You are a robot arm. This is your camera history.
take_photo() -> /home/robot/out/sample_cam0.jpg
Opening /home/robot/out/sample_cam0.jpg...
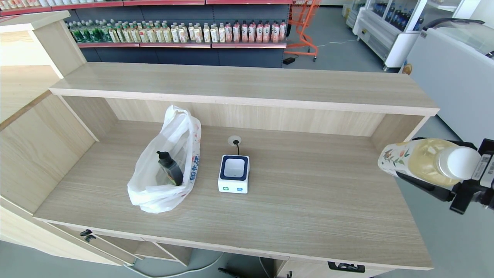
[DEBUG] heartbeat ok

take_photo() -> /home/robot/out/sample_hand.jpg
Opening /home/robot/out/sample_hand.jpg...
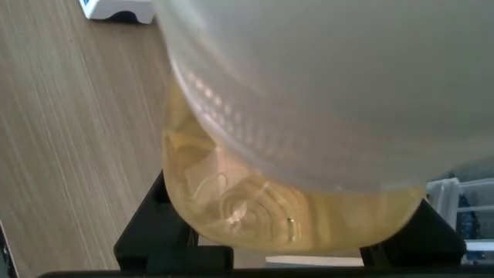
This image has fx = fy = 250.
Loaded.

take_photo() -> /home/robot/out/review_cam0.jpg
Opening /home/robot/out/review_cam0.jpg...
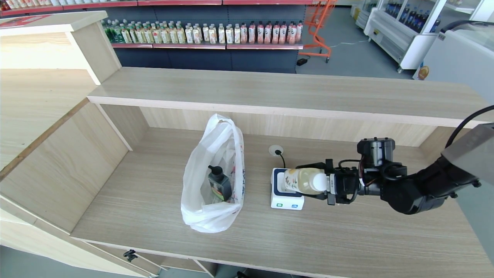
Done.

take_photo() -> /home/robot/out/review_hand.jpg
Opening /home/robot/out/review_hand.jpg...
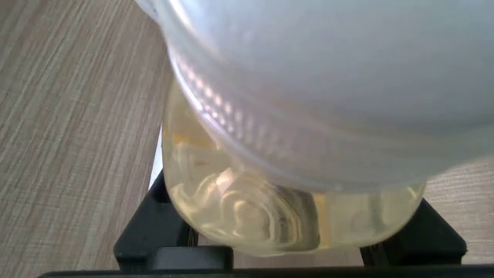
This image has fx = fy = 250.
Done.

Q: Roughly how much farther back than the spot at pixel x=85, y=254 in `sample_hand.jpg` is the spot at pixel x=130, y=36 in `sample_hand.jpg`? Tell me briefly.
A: Depth difference is 13.3 centimeters.
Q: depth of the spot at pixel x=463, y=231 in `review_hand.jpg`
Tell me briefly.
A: Approximately 23.0 centimeters.
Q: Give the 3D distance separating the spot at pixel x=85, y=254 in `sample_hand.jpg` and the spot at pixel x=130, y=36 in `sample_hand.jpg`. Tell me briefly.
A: It's about 32.5 centimeters.
